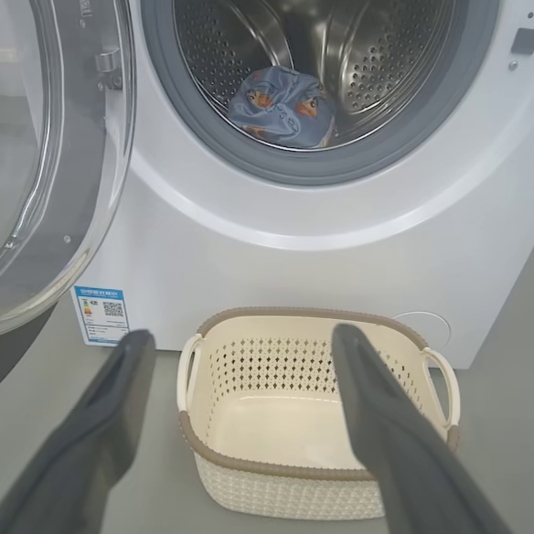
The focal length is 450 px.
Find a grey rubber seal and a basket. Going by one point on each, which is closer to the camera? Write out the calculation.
Grey rubber seal: at (331, 165), depth ≈ 49.4 cm
Basket: at (261, 419), depth ≈ 59.4 cm
Depths: 49.4 < 59.4
Answer: grey rubber seal
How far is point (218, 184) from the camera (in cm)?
50.9
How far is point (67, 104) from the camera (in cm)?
34.3
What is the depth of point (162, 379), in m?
0.625
